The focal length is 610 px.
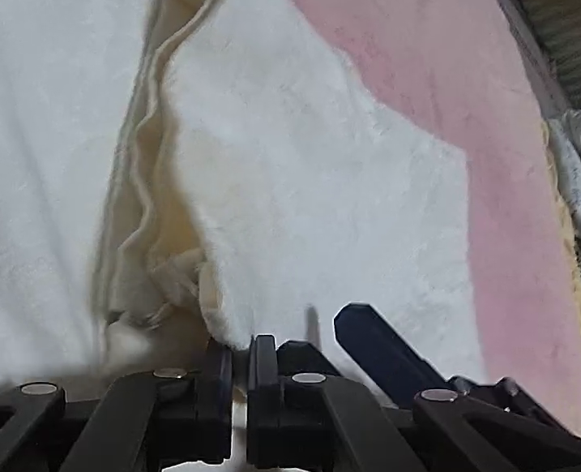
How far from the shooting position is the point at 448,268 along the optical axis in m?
0.32

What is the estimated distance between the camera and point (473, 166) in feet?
1.70

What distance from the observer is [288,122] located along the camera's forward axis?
8.47 inches

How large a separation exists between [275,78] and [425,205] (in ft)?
0.45

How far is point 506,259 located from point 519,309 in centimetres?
4.7

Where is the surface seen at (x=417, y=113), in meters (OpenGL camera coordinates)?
(0.096, 0.090, -0.438)

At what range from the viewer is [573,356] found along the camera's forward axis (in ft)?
2.14

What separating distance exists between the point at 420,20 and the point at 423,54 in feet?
0.16

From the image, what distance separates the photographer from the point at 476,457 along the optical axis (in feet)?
0.26

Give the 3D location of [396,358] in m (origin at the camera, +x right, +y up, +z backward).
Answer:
(0.034, -0.039, -0.189)

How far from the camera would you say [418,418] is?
0.315 ft

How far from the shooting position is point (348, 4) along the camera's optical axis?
0.39m

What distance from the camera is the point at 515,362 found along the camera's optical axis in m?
0.45

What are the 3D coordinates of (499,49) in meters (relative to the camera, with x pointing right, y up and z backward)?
(0.318, 0.276, -0.839)

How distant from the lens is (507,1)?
1744 millimetres

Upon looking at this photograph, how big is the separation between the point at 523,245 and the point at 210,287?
52.3 cm
